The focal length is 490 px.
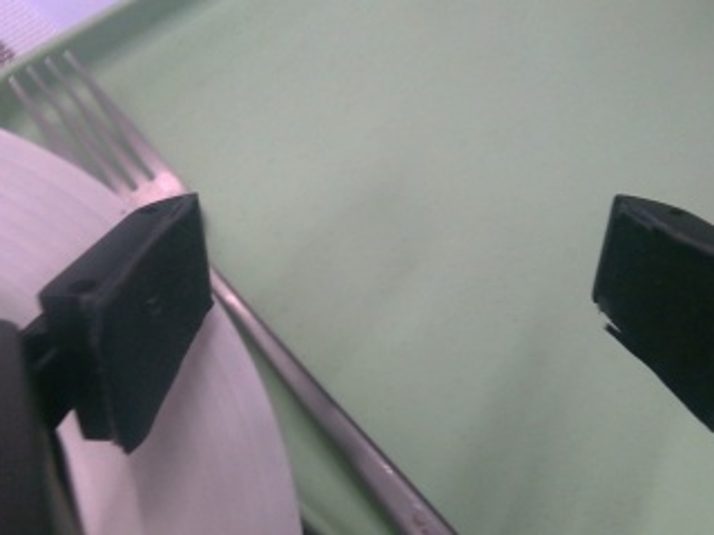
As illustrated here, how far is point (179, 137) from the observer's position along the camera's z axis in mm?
157

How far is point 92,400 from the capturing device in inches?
2.74

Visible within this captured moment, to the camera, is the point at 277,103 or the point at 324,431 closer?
the point at 324,431

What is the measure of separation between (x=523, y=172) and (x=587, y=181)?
2.8cm

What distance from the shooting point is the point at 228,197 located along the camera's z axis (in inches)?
6.06

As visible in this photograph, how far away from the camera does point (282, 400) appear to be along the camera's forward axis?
138 mm

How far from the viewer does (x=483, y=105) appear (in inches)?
7.32

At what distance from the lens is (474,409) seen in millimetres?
148

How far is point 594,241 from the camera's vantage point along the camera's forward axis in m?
0.177

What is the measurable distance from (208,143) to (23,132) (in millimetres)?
52

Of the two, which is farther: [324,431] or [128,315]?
[324,431]

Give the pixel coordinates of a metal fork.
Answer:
[235, 306]

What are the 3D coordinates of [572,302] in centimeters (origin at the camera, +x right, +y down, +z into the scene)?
(7.5, 1.2, 16.7)

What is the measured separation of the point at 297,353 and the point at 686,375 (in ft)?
0.319

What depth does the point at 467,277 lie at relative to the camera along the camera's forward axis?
0.530 feet

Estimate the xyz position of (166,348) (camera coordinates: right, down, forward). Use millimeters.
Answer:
(-33, 14, 84)

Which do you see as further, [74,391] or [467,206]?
[467,206]

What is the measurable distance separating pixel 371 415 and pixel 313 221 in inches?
2.48
